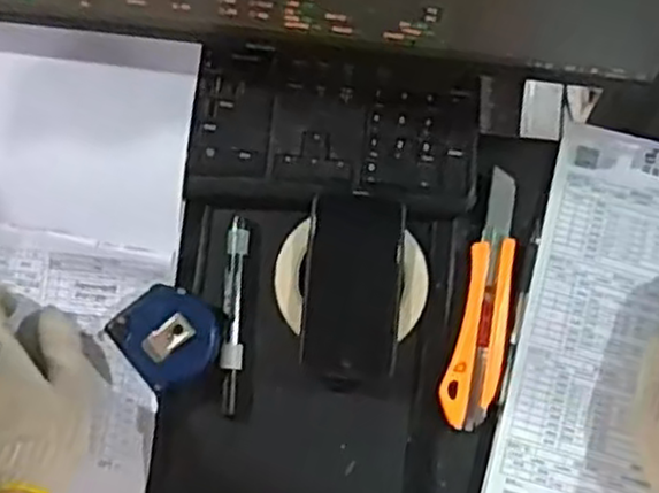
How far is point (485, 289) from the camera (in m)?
0.60
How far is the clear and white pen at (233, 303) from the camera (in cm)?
60.6
